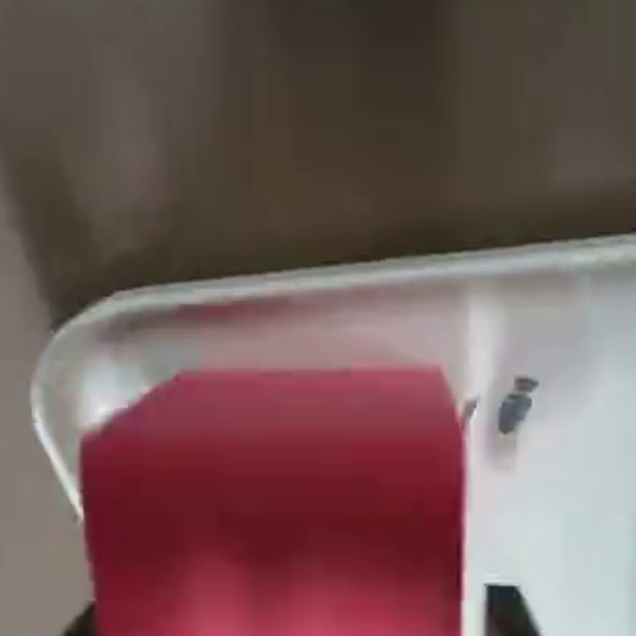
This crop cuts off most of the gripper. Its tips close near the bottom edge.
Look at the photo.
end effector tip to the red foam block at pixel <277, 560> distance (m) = 0.051
